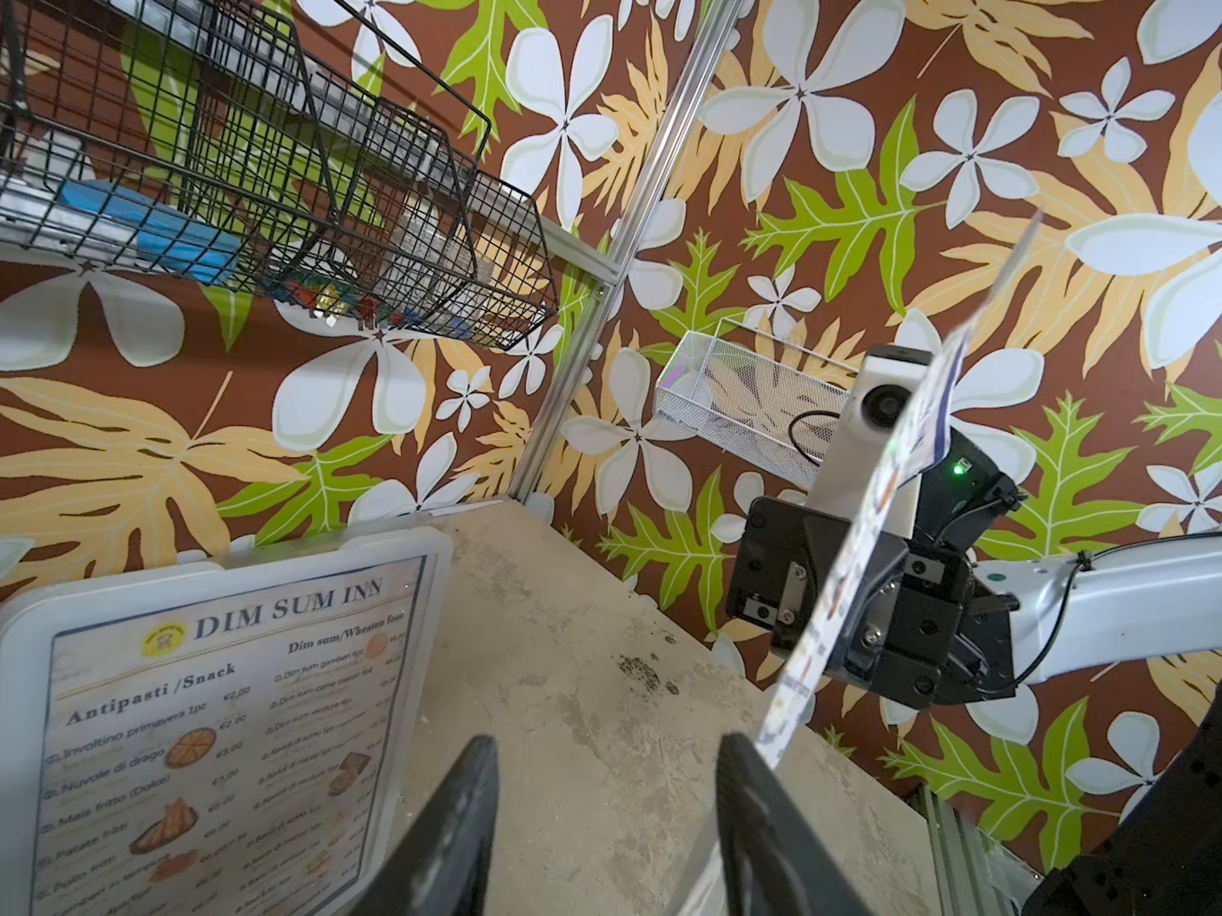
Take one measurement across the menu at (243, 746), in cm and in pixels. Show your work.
Physical size ≈ 15.0 cm
Opposite edges: (43, 746), (385, 746)
Size in the image = 385 - 43 = 342 px
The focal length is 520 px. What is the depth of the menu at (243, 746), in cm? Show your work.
Distance = focal length * physical size / size in the image = 520 * 15.0 / 342 = 22.8 cm
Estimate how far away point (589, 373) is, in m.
0.90
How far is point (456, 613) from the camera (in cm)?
57.4
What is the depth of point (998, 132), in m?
0.62
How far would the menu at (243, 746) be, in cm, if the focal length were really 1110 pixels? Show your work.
Distance = focal length * physical size / size in the image = 1110 * 15.0 / 342 = 48.7 cm
